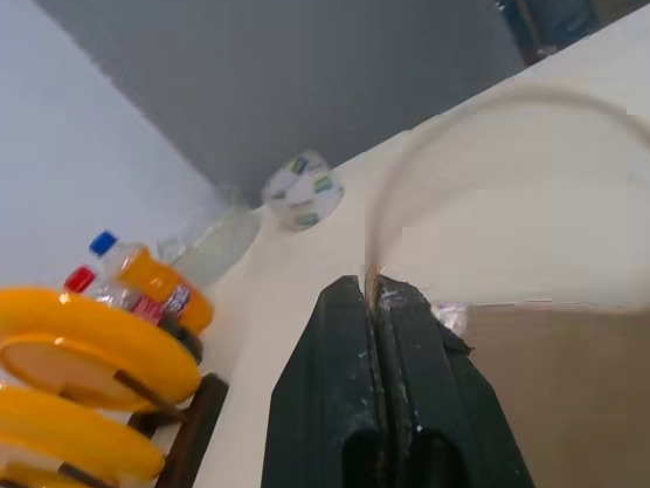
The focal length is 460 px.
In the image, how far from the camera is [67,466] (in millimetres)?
304

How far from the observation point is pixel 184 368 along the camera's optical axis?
1.235 ft

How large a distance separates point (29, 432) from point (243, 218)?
41.2 cm

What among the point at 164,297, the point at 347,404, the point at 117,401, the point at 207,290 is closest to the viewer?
the point at 347,404

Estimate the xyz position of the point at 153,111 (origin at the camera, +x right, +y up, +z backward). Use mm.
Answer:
(-285, 220, -766)

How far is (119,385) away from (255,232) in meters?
0.32

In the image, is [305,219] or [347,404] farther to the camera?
[305,219]

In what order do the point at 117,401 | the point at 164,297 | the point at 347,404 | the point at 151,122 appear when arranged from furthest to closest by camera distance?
the point at 151,122, the point at 164,297, the point at 117,401, the point at 347,404

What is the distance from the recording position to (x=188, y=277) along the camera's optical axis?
61.8cm

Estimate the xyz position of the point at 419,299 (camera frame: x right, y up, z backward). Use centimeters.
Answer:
(1.7, -1.0, -8.2)

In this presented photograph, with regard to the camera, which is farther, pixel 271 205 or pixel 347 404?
pixel 271 205

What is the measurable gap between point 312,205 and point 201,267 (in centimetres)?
18.5

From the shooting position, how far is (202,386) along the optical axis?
417 mm

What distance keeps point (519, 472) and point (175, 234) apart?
73.9cm

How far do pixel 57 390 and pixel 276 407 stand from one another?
1.403ft

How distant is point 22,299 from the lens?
0.33 m

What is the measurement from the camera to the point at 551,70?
414 millimetres

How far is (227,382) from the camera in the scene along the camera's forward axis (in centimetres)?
43.9

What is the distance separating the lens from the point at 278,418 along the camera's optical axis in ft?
0.21

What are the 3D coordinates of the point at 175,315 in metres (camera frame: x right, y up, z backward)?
(-0.168, -0.081, -0.518)

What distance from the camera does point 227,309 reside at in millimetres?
552

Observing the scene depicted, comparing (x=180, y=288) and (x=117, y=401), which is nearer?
(x=117, y=401)

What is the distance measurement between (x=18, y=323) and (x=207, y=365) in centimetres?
19.5
